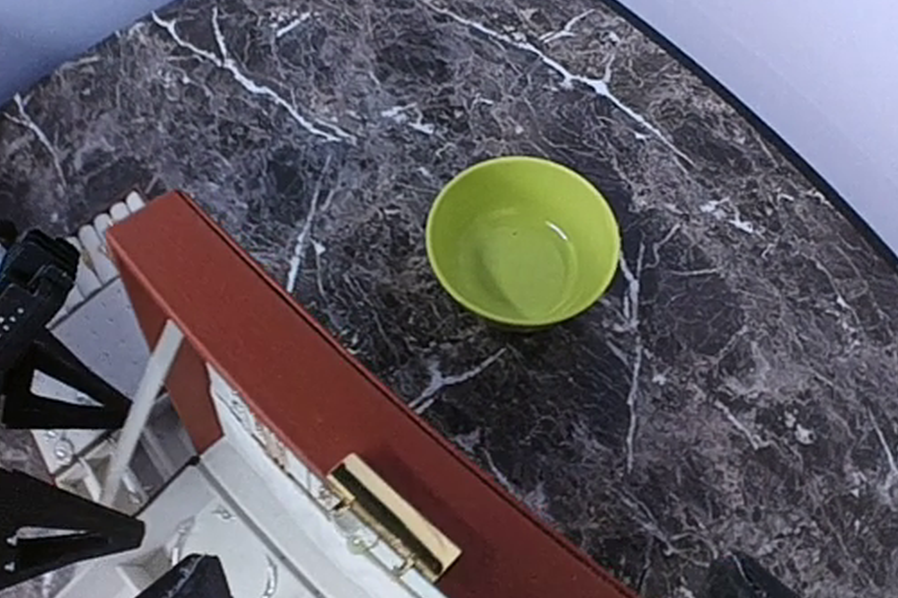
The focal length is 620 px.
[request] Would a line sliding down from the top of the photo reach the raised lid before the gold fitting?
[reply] Yes.
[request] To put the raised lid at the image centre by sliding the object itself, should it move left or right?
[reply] Right.
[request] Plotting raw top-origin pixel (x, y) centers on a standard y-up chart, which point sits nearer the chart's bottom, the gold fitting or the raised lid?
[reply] The raised lid.
